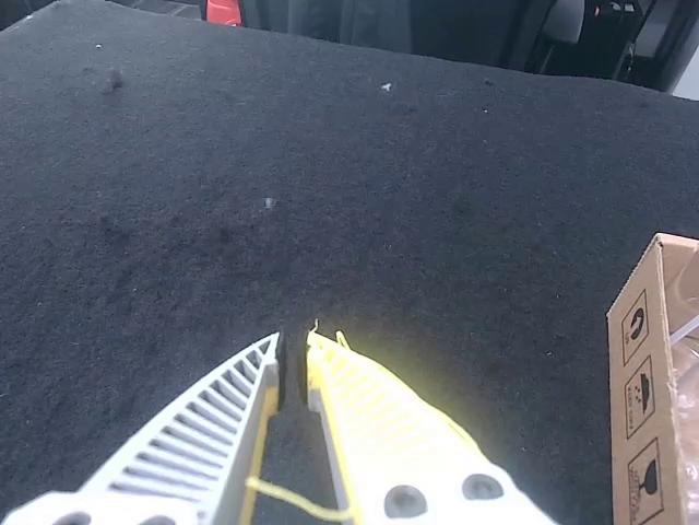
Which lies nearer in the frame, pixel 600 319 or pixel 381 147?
pixel 600 319

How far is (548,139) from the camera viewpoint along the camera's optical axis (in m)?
0.393

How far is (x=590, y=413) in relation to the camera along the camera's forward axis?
24.2cm

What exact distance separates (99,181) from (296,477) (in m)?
0.252

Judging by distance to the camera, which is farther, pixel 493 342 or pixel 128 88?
pixel 128 88

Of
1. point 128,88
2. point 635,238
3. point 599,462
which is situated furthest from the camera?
point 128,88

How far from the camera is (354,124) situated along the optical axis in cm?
40.8

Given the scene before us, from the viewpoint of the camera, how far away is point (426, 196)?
347 mm

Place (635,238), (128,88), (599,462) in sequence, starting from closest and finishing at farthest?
(599,462)
(635,238)
(128,88)

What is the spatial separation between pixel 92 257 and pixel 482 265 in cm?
23.9

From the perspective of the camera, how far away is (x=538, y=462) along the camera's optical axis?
0.746 ft

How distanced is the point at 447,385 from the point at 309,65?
342 mm

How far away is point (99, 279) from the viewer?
0.294 metres

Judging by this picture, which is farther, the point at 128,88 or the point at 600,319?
the point at 128,88

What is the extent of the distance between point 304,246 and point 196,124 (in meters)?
0.167

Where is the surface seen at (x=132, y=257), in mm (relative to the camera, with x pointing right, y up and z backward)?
(-126, -1, -306)

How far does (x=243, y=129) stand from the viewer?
40.0 cm

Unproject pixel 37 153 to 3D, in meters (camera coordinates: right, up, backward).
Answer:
(-0.228, 0.078, -0.379)

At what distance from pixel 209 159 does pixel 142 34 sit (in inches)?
9.46

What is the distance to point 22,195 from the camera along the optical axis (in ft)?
1.132

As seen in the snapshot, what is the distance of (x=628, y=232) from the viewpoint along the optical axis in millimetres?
325

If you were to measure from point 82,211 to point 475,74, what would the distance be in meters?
0.354

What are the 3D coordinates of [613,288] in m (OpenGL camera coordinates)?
(0.163, -0.019, -0.294)
